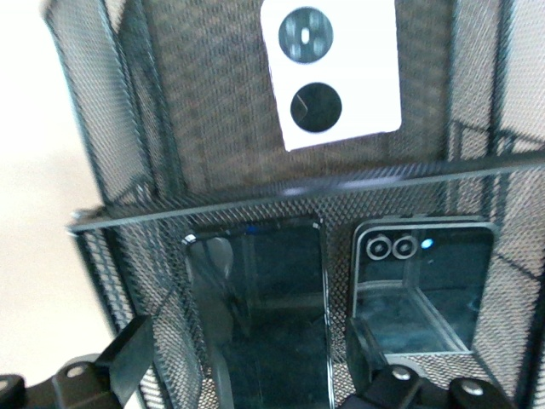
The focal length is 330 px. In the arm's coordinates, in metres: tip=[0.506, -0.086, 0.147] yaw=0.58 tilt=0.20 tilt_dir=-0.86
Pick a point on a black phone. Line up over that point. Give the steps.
Black phone: at (258, 274)
Spot straight below the gripper: (253, 296)
Offset right in the image ≈ 0.003 m
Offset up in the image ≈ 0.016 m
Image right, in the arm's axes = (cos(yaw), sin(yaw)) = (cos(0.58), sin(0.58)) = (0.836, 0.548)
Image up, in the arm's axes = (-sin(yaw), cos(yaw)) = (-0.548, 0.836)
Move = offset right · image right + offset up · image up = 0.003 · (0.836, 0.548) + 0.016 · (-0.548, 0.836) = (-0.006, 0.015) m
New position = tip + move = (0.506, -0.086) + (-0.006, 0.015) = (0.500, -0.071) m
Length of the move = √((-0.006)² + 0.015²) = 0.016 m
Already lined up (within 0.02 m)? 0.016 < 0.02, so yes
